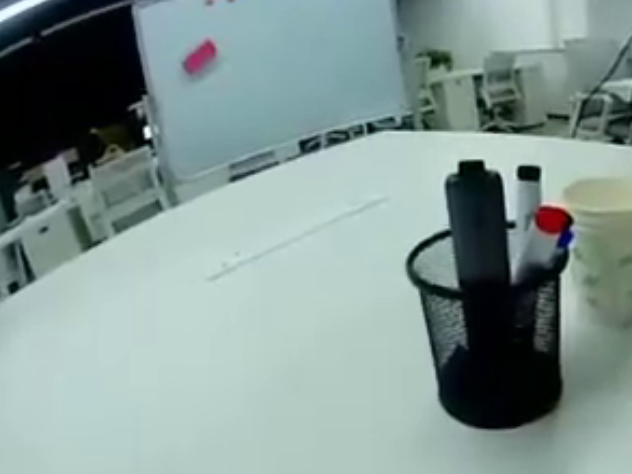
### So how far away from us is pixel (341, 177) in this picture?
92.7 centimeters

### Could you work out the distance between pixel (555, 57) and pixel (505, 106)?
87.2 centimeters

### How far are pixel (341, 177) and pixel (415, 192) from each other?
25.8 centimeters

